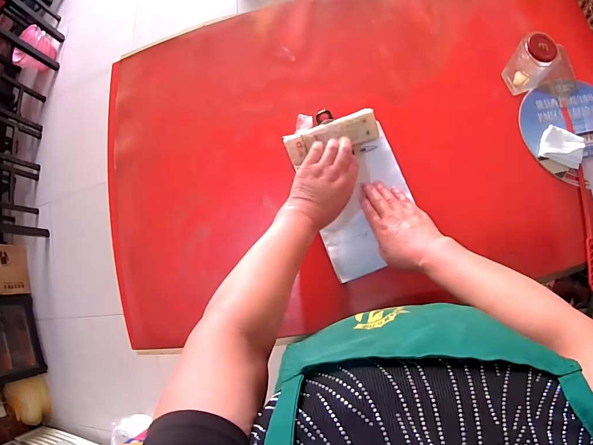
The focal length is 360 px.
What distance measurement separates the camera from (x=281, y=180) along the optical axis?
56.9cm

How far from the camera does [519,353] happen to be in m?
0.19

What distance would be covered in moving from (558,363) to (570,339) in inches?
3.39

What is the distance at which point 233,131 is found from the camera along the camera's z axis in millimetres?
593

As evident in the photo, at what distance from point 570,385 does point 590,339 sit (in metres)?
0.10

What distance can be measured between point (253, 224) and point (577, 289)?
28.90 inches

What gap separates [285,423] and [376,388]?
56 millimetres

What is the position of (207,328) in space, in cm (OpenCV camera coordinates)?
(-7.4, 8.7, 28.0)

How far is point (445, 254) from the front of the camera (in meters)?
0.40

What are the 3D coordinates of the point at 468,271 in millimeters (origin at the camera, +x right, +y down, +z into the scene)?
(191, 58, 368)

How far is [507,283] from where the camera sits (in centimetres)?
31.8

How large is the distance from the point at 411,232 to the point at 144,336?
0.51m

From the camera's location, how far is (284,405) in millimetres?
190

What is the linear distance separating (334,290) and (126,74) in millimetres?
611

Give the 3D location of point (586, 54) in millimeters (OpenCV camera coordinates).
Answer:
(602, -354, 509)

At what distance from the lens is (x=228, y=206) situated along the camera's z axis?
58.2cm

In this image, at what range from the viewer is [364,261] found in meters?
0.52

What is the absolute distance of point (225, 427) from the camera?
0.20 meters
